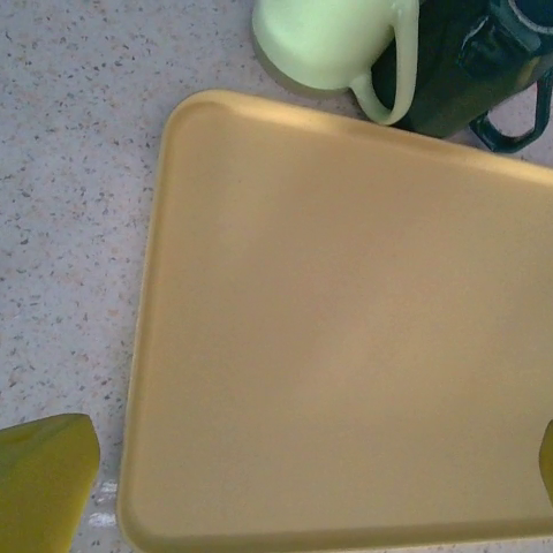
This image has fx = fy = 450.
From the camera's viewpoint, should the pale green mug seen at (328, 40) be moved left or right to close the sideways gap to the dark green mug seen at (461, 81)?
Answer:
right
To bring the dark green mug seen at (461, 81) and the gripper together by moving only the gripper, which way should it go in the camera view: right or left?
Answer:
right
